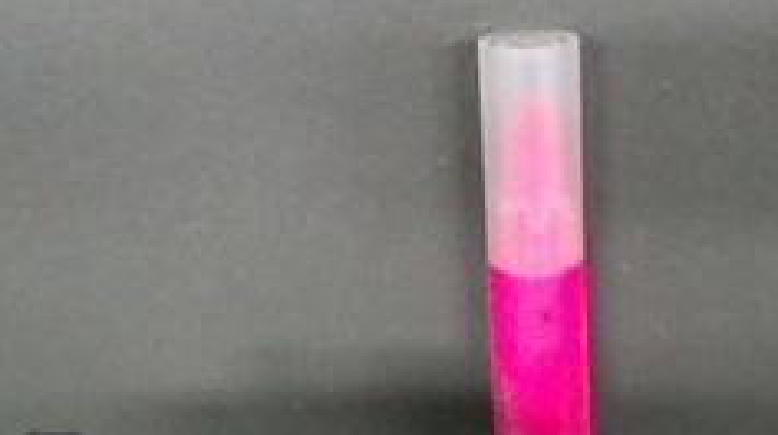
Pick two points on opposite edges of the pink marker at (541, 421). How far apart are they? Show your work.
Real span ≈ 1.5 cm
Edge pixels: (494, 423), (590, 419)
Span in the image = √((590 − 494)² + (423 − 419)²) = 96 px
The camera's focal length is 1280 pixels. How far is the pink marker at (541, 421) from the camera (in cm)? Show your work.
Depth = focal length × real span ÷ span in the image = 1280 × 1.5 ÷ 96 = 20.0 cm
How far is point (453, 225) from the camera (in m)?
0.205
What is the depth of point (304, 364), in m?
0.209
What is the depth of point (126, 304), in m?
0.206
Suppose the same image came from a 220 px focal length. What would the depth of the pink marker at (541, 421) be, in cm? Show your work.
Depth = focal length × real span ÷ span in the image = 220 × 1.5 ÷ 96 = 3.4 cm
